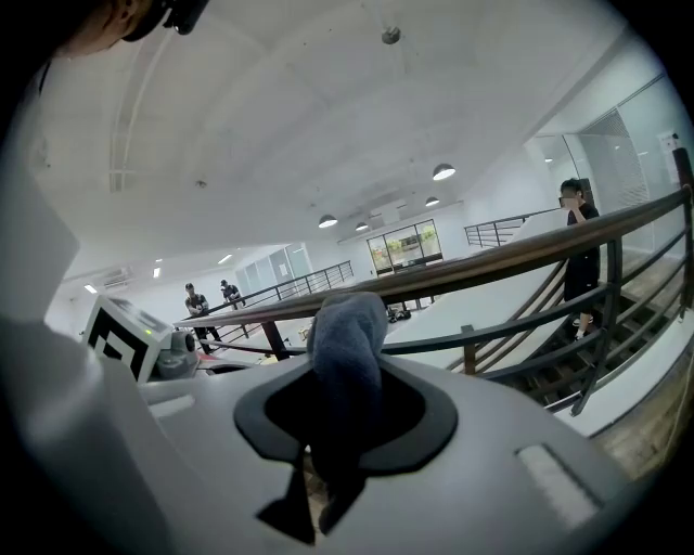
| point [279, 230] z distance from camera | 15 ft |
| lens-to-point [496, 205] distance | 11 ft |
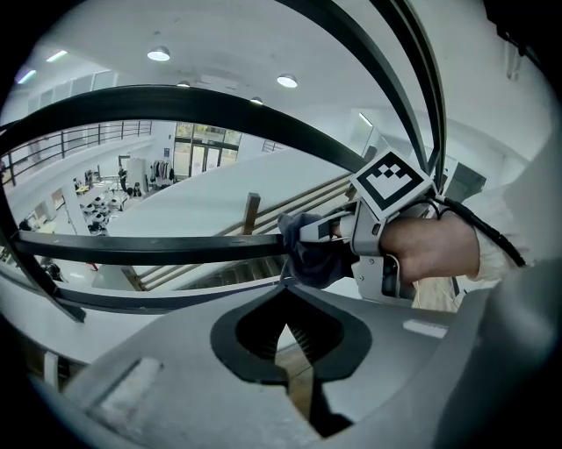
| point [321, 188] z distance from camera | 7 ft |
